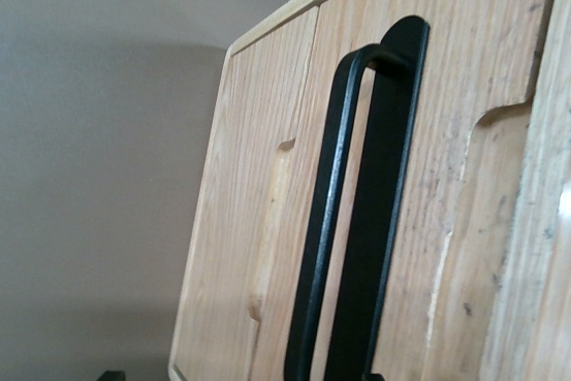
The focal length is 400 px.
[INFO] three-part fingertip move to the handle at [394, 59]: right 6.7 centimeters, up 12.4 centimeters, forward 3.3 centimeters
